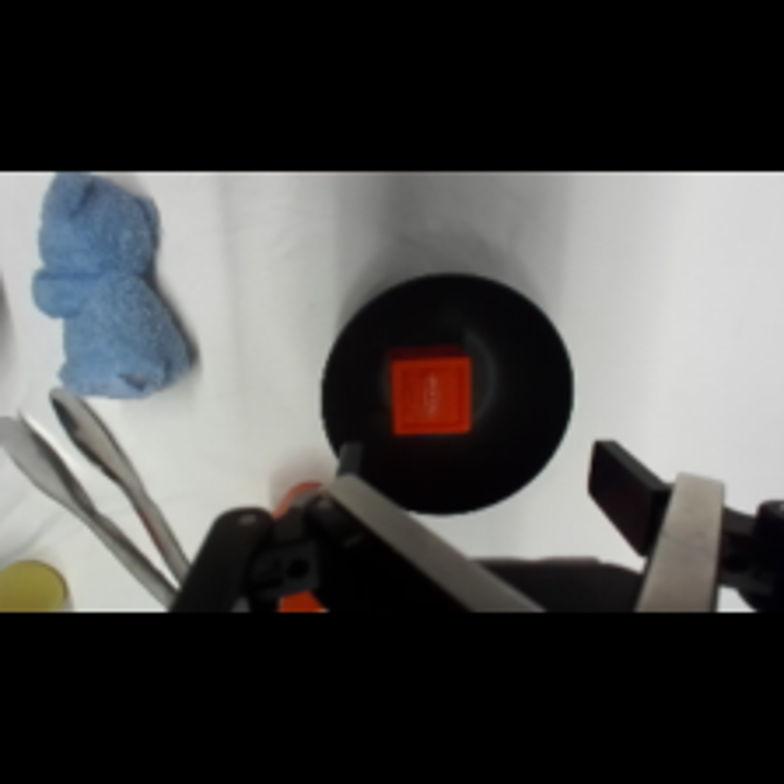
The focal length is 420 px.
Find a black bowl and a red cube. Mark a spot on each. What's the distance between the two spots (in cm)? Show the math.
Black bowl: at (526, 358), depth ~ 31.9 cm
Red cube: at (432, 393), depth ~ 30.2 cm
Difference across the image ~ 7.8 cm
Depth difference = 31.9 - 30.2 = 1.7 cm
Distance = sqrt(difference across the image**2 + depth difference**2) = sqrt(7.8**2 + 1.7**2) = 8.0 cm
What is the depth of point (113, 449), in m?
0.351
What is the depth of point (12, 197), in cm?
30.2
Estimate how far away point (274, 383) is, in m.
0.344
